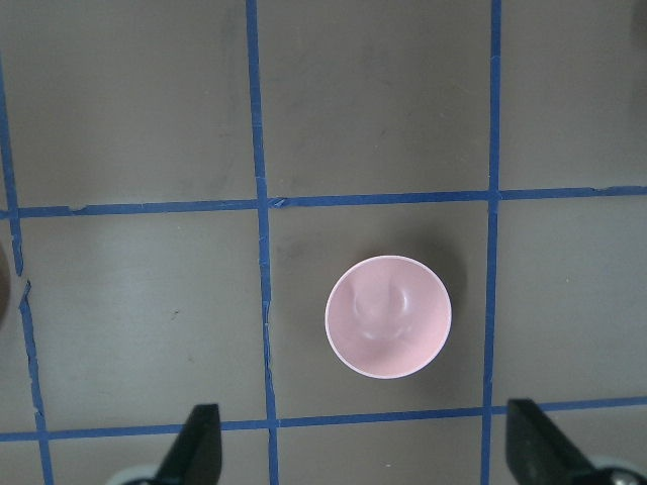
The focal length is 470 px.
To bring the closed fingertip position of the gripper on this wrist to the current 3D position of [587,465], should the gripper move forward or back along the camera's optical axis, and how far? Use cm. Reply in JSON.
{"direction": "back", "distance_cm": 4.9}

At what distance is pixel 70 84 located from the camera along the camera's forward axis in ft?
1.449

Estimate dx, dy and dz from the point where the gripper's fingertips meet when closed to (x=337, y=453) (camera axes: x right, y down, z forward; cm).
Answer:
(0.1, 17.3, 35.6)

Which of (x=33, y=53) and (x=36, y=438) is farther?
(x=36, y=438)

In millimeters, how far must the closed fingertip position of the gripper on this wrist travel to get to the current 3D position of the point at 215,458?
50

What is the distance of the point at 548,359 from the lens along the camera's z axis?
0.512m

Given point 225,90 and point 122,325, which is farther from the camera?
point 122,325

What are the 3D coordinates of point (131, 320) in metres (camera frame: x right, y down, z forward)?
(-0.198, 0.079, 0.481)

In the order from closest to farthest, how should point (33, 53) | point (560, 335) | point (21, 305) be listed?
point (33, 53), point (21, 305), point (560, 335)

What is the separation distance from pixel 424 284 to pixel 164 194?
0.270 meters

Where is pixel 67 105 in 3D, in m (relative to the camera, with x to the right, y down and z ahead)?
(-0.245, -0.132, 0.445)

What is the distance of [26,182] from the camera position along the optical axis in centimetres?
45.4

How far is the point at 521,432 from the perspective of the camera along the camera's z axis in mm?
134

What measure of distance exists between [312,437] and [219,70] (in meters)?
0.392

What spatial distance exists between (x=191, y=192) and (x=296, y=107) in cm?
13.3

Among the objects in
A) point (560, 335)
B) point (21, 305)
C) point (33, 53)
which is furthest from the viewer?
point (560, 335)

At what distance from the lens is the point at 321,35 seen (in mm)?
446

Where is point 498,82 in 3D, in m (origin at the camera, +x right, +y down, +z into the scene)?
(0.171, -0.160, 0.462)

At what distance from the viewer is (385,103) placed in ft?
1.508

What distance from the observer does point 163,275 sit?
475 millimetres

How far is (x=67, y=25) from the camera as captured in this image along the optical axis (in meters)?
0.433

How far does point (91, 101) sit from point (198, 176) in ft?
0.396

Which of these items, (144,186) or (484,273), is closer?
(144,186)

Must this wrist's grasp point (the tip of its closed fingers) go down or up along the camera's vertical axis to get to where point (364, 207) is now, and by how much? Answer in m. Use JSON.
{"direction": "up", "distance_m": 0.095}

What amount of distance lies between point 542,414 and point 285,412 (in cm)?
41.1

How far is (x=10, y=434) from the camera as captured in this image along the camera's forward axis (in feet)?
1.620

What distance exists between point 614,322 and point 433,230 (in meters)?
0.228
